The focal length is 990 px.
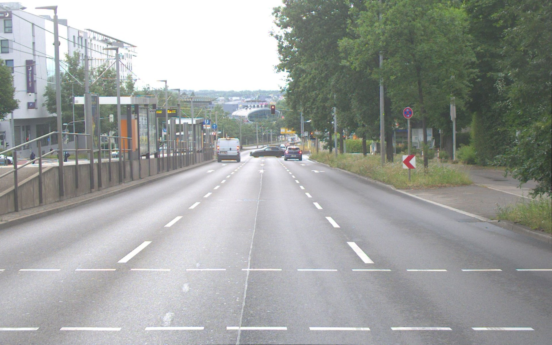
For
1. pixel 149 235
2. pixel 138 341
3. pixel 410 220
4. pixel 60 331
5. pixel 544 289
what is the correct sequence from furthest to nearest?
pixel 410 220 > pixel 149 235 > pixel 544 289 > pixel 60 331 > pixel 138 341

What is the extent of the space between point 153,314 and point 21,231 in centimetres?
951

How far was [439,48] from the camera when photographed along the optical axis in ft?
122

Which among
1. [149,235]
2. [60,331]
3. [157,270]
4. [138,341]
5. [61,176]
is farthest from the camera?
[61,176]

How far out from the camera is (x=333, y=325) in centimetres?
860

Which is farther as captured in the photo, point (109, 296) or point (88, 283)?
point (88, 283)

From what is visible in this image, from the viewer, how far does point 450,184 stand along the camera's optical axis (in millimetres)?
36976

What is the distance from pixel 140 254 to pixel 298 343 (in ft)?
22.1

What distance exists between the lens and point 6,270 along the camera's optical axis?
1248cm

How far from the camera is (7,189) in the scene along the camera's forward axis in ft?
70.9

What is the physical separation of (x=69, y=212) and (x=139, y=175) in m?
16.9

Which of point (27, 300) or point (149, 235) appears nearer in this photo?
point (27, 300)

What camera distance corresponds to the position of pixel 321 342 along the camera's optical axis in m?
7.96

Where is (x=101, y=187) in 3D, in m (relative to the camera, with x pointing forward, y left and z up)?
(31.29, 5.49, -0.58)

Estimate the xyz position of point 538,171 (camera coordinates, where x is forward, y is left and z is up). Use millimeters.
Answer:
(18975, -5086, -48)

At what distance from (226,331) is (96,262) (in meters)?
5.38

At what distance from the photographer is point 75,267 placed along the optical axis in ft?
42.6

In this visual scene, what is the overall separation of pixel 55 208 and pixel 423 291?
13.6m

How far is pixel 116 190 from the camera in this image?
1268 inches

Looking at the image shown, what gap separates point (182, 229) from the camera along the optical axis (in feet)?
61.2

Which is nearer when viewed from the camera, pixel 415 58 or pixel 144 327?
pixel 144 327

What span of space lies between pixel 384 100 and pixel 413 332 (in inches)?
1636

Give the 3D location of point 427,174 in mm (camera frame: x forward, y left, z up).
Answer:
(37778, -5892, -223)
